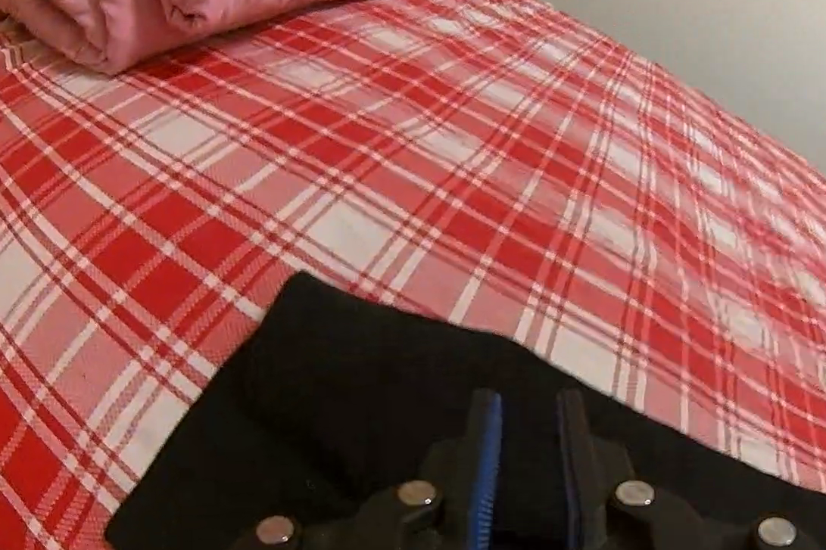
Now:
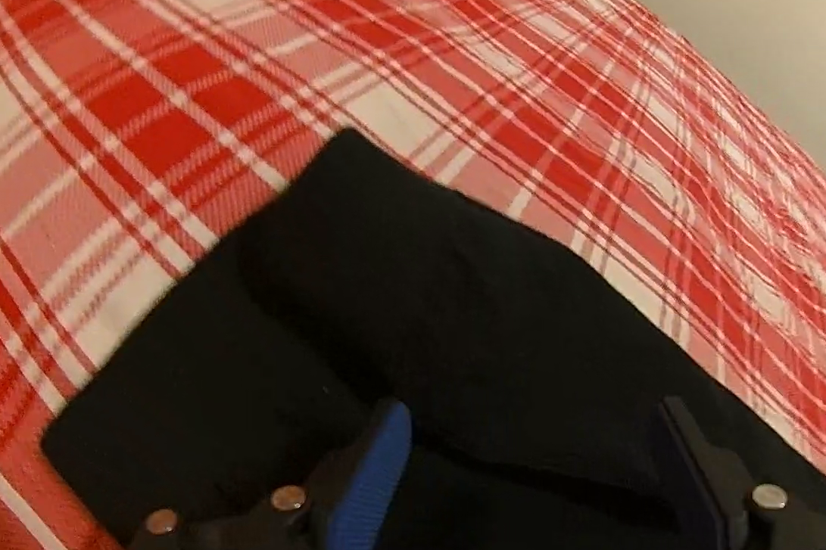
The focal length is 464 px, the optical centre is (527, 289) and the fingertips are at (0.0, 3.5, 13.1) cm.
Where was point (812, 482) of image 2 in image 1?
[783, 497]
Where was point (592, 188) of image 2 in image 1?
[543, 260]
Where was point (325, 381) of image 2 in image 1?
[307, 476]
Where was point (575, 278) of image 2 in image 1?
[511, 362]
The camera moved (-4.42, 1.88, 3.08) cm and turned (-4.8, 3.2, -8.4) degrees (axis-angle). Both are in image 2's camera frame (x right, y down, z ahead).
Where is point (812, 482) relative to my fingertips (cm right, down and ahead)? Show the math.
In image 1: (783, 497)
Lens distortion: too large to triangulate
Depth ≈ 23.8 cm
Right of the camera ≈ 18.3 cm
Down from the camera ≈ 12.4 cm
From the fingertips = (right, down, depth) - fingertips = (18.3, 12.4, 23.8) - (0.0, 3.5, 13.1) = (18.3, 8.9, 10.7) cm
Is that point where the fingertips would close? no
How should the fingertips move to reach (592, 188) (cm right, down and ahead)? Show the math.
In image 1: (543, 260)
Lens distortion: small
Without the rotation = (543, 260) rotated by (4.8, -3.2, 8.4) degrees = (524, 222)
Parallax in x = 524 - 592 = -68 px
Pixels from centre = 524 - 527 = -3 px
Depth = (focal length * move right - pixels from centre * move ahead) / parallax = (464 * (-4.42) - (-3) * 3.08) / (-68) = (-2050.88 - (-9.24)) / (-68) = -2041.64 / (-68) = 30.0 cm
Right of the camera ≈ 4.3 cm
Down from the camera ≈ -6.7 cm
From the fingertips = (right, down, depth) - fingertips = (4.3, -6.7, 30.0) - (0.0, 3.5, 13.1) = (4.3, -10.2, 16.9) cm
Is that point where the fingertips would close? no
